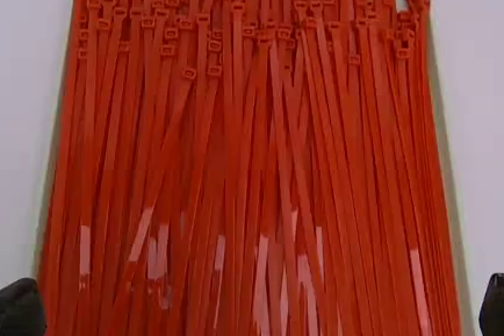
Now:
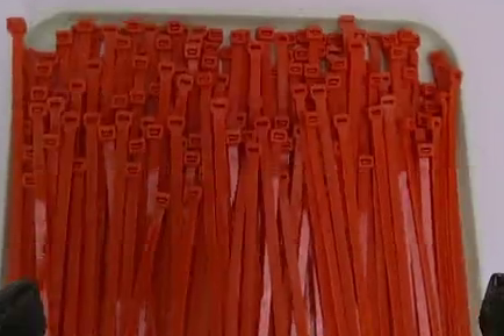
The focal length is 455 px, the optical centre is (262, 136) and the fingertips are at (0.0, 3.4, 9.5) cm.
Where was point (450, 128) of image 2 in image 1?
[422, 41]
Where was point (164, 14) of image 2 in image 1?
out of view
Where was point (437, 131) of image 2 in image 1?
[411, 42]
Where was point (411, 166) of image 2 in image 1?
[391, 68]
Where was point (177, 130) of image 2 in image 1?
[203, 25]
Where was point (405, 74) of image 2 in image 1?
[385, 1]
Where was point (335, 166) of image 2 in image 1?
[329, 61]
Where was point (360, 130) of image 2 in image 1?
[349, 36]
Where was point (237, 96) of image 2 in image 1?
[251, 9]
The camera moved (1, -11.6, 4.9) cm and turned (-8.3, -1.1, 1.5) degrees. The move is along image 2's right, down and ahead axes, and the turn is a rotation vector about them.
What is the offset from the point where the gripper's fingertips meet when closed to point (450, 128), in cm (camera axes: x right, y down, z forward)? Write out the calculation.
Same point in image 1: (422, 41)
Lens distortion: small
Without the rotation = (422, 41) rotated by (8.3, 1.1, -1.5) degrees = (435, -36)
Parallax in y = -36 − 128 = -164 px
Pixels from centre = -36 − 136 = -172 px
Depth = (focal length × move down − pixels from centre × move ahead) / parallax = (455 × (-11.6) − (-172) × 4.9) / (-164) = (-5278 − (-842.8)) / (-164) = -4435.2 / (-164) = 27.0 cm
Right of the camera = (x − centre x) × depth / focal length = (450 − 262) × 27.0 / 455 = 11.2 cm
Down from the camera = (y − centre y) × depth / focal length = (128 − 136) × 27.0 / 455 = -0.5 cm
From the fingertips = (right, down, depth) − fingertips = (11.2, -0.5, 27.0) − (0.0, 3.4, 9.5) = (11.2, -3.9, 17.5) cm
Is that point where the fingertips would close? no
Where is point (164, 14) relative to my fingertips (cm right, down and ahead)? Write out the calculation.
Same point in image 1: out of view, so can't triangulate
Depth by eye ≈ 26.6 cm
Right of the camera = (x − centre x) × depth / focal length = (164 − 262) × 26.6 / 455 = -5.7 cm
Down from the camera = (y − centre y) × depth / focal length = (14 − 136) × 26.6 / 455 = -7.1 cm
From the fingertips = (right, down, depth) − fingertips = (-5.7, -7.1, 26.6) − (0.0, 3.4, 9.5) = (-5.7, -10.5, 17.1) cm
Is that point where the fingertips would close? no
